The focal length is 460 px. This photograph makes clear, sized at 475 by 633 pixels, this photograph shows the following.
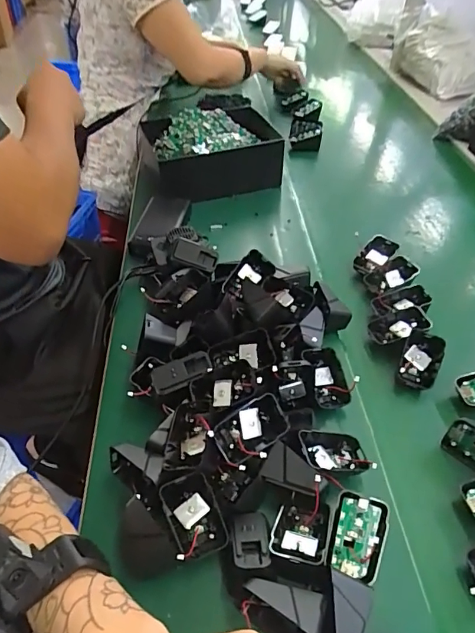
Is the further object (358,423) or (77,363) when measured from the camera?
(77,363)

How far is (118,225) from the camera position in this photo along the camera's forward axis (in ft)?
4.669

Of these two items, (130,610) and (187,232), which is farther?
(187,232)

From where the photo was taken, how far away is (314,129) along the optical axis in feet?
3.556

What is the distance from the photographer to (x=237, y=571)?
0.341 meters

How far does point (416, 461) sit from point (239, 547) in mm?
226

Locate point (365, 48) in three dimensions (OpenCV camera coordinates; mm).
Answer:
(456, -950, 1815)

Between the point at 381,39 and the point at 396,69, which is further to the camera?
the point at 381,39

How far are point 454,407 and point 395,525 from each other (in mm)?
192

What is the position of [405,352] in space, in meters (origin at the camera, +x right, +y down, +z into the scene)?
(0.201, 0.048, 0.560)

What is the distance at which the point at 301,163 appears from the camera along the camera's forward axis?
110.5 centimetres

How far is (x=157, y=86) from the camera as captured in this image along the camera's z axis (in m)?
1.306

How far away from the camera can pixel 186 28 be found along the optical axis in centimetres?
113.9

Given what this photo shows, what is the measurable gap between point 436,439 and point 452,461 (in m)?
0.027

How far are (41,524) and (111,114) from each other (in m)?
1.200

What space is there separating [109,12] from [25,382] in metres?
0.973

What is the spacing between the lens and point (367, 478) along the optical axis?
44.6cm

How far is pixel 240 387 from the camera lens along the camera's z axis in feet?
1.521

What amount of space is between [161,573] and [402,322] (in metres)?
0.412

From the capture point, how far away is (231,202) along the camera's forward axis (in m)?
0.870

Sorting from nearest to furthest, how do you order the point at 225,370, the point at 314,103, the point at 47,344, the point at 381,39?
the point at 225,370 → the point at 47,344 → the point at 314,103 → the point at 381,39

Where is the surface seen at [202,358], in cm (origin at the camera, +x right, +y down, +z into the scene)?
(-3.8, 4.9, 49.1)

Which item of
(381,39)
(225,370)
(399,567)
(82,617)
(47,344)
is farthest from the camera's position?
(381,39)
